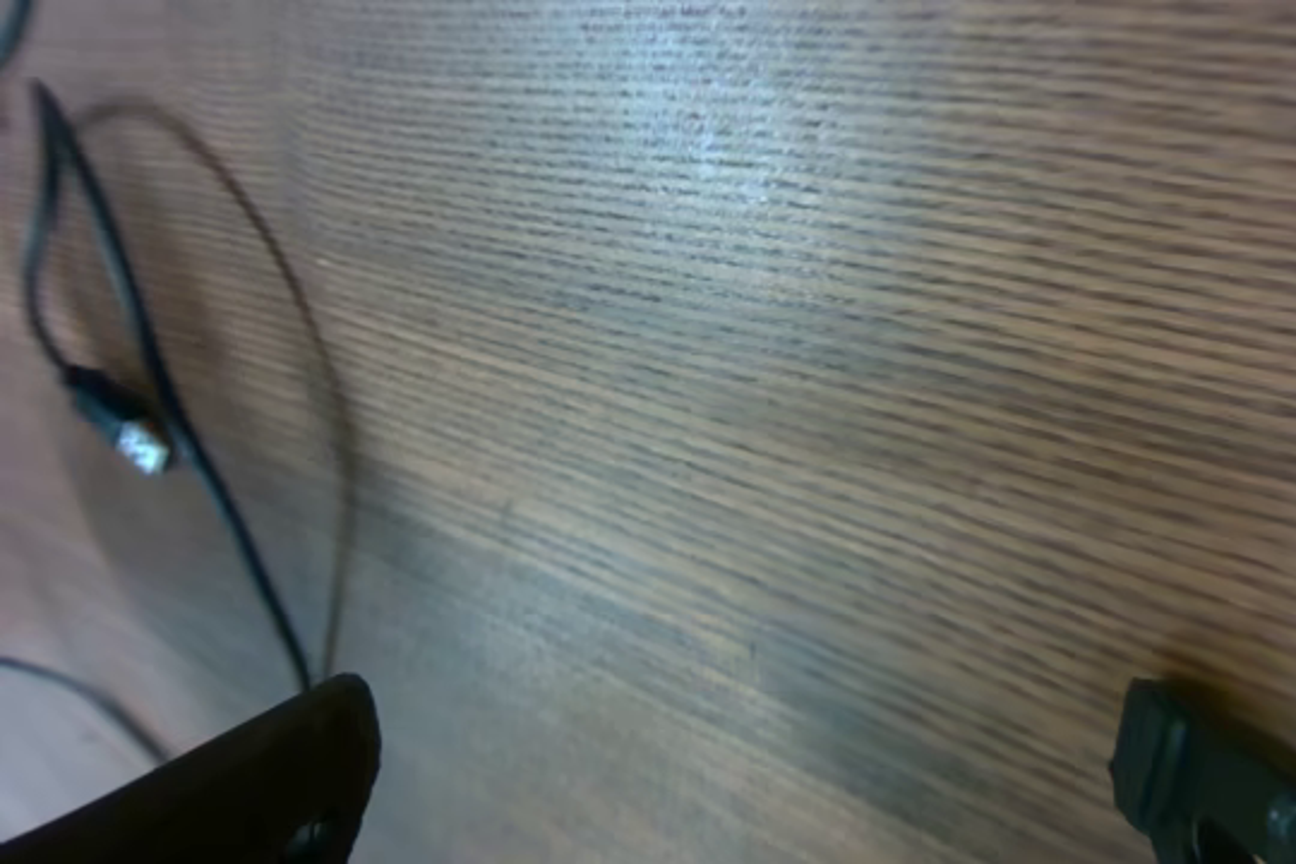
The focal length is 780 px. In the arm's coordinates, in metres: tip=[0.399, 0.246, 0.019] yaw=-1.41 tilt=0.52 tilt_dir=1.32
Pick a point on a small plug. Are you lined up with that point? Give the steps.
Small plug: pixel (109, 404)
Going straight down, the gripper lands at: (845, 622)
Error right in the image ≈ -0.211 m
Error up in the image ≈ 0.015 m
Image right, in the arm's axes = (cos(yaw), sin(yaw)) = (cos(-1.41), sin(-1.41)) = (0.160, -0.987)
Image up, in the arm's axes = (-sin(yaw), cos(yaw)) = (0.987, 0.160)
Move = error right × image right + error up × image up = -0.211 × (0.160, -0.987) + 0.015 × (0.987, 0.160) = (-0.019, 0.211) m
New position = tip + move = (0.399, 0.246) + (-0.019, 0.211) = (0.380, 0.457) m
Length of the move = √((-0.019)² + 0.211²) = 0.212 m
Lined up (within 0.02 m)? 0.212 ≥ 0.02, so no
